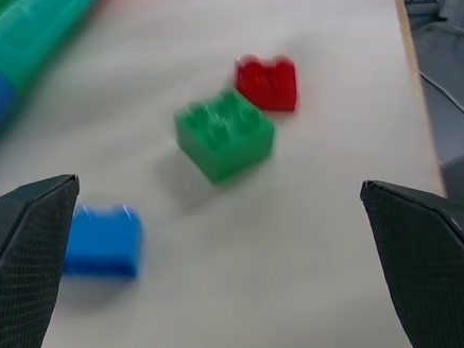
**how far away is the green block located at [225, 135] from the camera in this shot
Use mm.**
179

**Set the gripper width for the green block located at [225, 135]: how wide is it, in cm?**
3.8

